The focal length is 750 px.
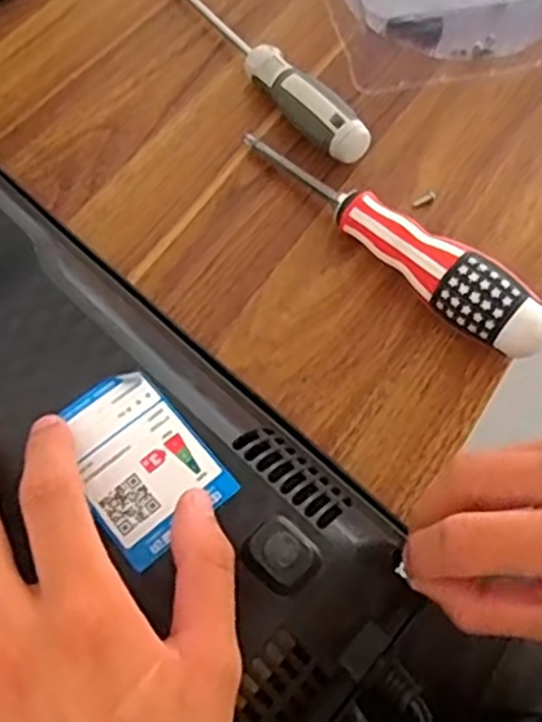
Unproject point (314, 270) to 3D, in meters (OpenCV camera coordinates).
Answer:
(0.022, -0.046, 0.377)

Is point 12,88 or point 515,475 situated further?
point 12,88

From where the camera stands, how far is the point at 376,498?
326 mm

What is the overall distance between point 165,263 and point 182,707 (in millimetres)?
216

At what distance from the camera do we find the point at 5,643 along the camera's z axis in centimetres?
21.7

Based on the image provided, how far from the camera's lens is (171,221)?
15.29 inches

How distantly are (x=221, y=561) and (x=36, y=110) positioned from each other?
292mm

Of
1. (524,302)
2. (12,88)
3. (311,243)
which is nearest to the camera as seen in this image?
(524,302)

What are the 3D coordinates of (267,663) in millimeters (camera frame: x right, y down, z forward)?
(-1, 100, 258)

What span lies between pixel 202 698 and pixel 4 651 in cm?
5.7

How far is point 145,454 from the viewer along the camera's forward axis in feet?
0.918

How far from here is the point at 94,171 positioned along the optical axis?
0.400 m

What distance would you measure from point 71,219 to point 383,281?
0.161 meters

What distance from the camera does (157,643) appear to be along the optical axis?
0.229m

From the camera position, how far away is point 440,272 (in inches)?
13.32

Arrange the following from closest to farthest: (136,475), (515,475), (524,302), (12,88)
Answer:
(515,475) < (136,475) < (524,302) < (12,88)

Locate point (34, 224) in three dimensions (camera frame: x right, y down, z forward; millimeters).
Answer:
(-107, -62, 342)

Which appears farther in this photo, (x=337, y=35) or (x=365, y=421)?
(x=337, y=35)

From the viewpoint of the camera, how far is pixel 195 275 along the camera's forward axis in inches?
14.76

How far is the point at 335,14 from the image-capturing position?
1.480 feet

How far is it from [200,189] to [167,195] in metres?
0.017

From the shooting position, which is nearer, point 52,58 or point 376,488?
point 376,488
